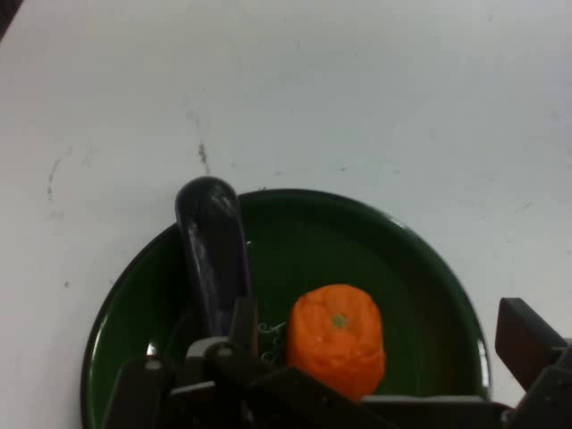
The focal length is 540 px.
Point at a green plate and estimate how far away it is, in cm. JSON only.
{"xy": [420, 267], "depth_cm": 32.7}
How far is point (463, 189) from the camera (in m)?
0.388
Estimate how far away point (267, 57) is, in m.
0.473
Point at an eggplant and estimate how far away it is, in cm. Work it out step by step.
Pixel: (213, 250)
Edge pixels: (188, 261), (246, 250)
Apparent size = √((246 − 188)² + (261 − 250)²) = 59 px
Actual size ≈ 3.3 cm
Depth = focal length × actual size ÷ apparent size = 540 × 3.3 ÷ 59 = 30.2 cm
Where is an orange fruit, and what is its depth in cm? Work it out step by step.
Pixel: (338, 338)
Edge pixels: (288, 342), (382, 342)
Apparent size = 382 − 288 = 94 px
Actual size ≈ 5.0 cm
Depth = focal length × actual size ÷ apparent size = 540 × 5.0 ÷ 94 = 28.7 cm
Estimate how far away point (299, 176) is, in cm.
40.2
